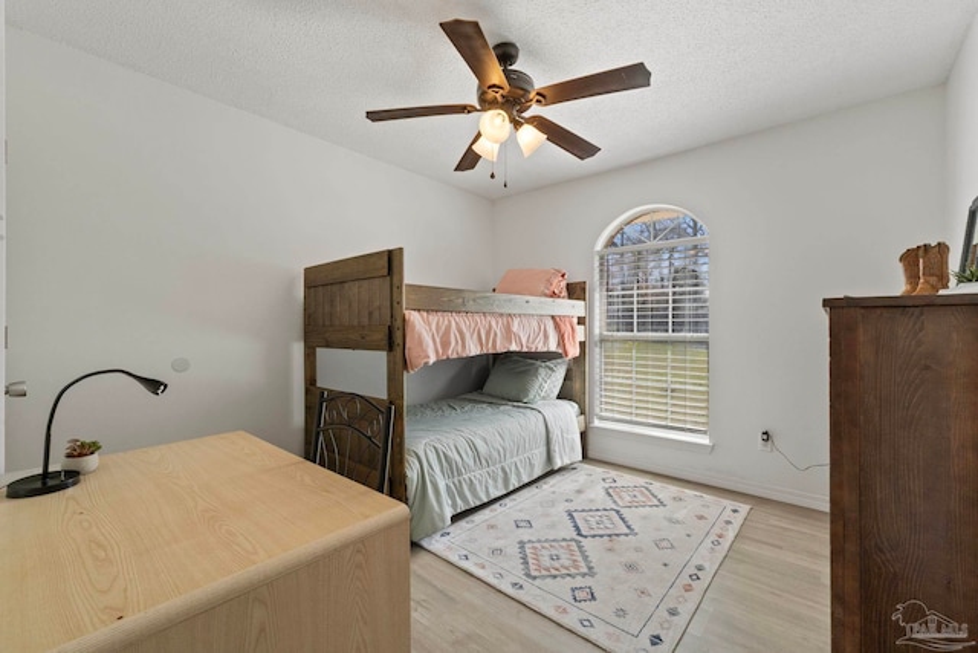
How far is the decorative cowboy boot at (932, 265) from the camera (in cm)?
113.7
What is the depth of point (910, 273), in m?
1.21
